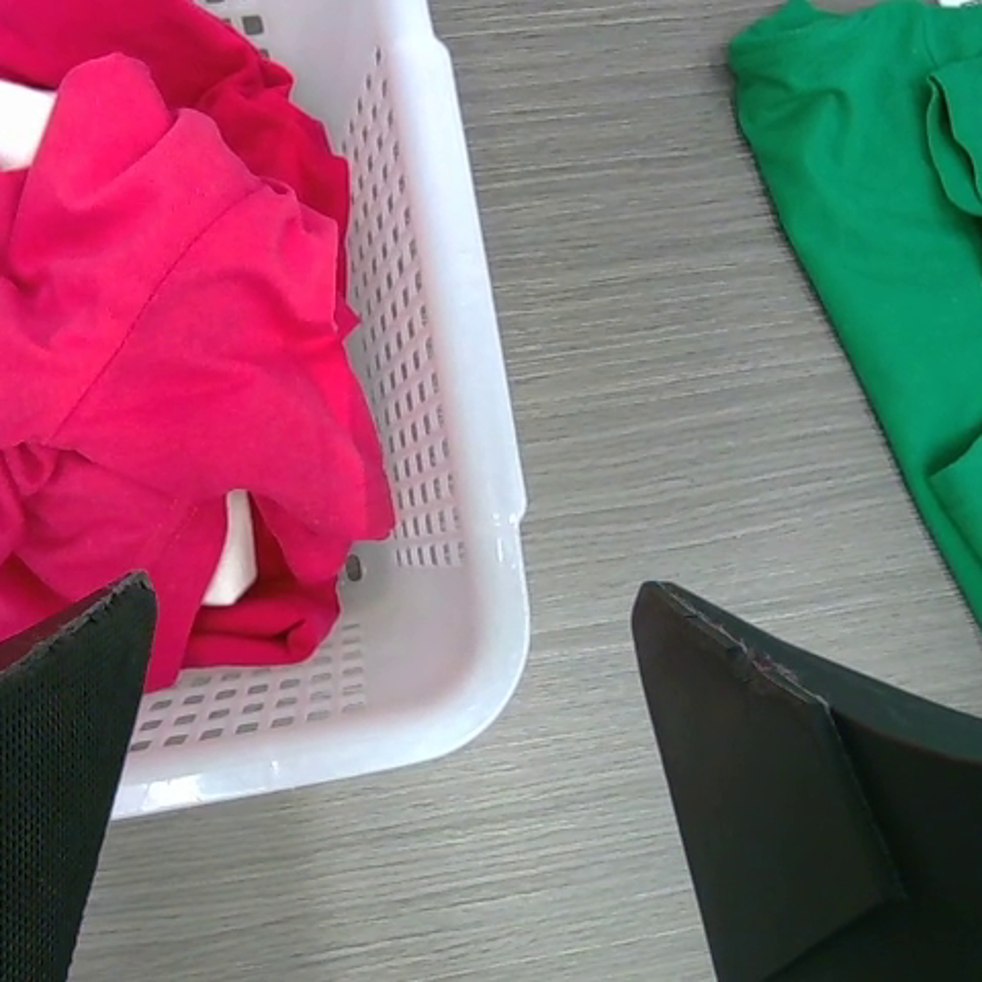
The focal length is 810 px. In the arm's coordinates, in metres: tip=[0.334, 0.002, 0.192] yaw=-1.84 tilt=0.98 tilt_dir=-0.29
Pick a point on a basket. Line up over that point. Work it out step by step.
Basket: at (420, 665)
Spot straight below the gripper: (394, 587)
Error right in the picture ≈ 0.007 m
Error up in the picture ≈ -0.023 m
Picture right, in the arm's axes = (cos(yaw), sin(yaw)) = (cos(-1.84), sin(-1.84)) = (-0.266, -0.964)
Picture up, in the arm's axes = (-sin(yaw), cos(yaw)) = (0.964, -0.266)
Move = error right * picture right + error up * picture up = 0.007 * (-0.266, -0.964) + (-0.023) * (0.964, -0.266) = (-0.024, -0.001) m
Target = tip + move = (0.334, 0.002) + (-0.024, -0.001) = (0.310, 0.001) m
Length of the move = sqrt((-0.024)^2 + (-0.001)^2) = 0.024 m
Lined up already (within 0.02 m)? 0.024 >= 0.02, so no
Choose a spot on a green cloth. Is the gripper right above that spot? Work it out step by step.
Green cloth: at (905, 123)
Spot straight below the gripper: (394, 587)
Error right in the picture ≈ 0.216 m
Error up in the picture ≈ 0.194 m
Picture right, in the arm's axes = (cos(yaw), sin(yaw)) = (cos(-1.84), sin(-1.84)) = (-0.266, -0.964)
Picture up, in the arm's axes = (-sin(yaw), cos(yaw)) = (0.964, -0.266)
Move = error right * picture right + error up * picture up = 0.216 * (-0.266, -0.964) + 0.194 * (0.964, -0.266) = (0.130, -0.260) m
Target = tip + move = (0.334, 0.002) + (0.130, -0.260) = (0.464, -0.258) m
Length of the move = sqrt(0.130^2 + (-0.260)^2) = 0.291 m
Lined up (within 0.02 m)? 0.291 >= 0.02, so no
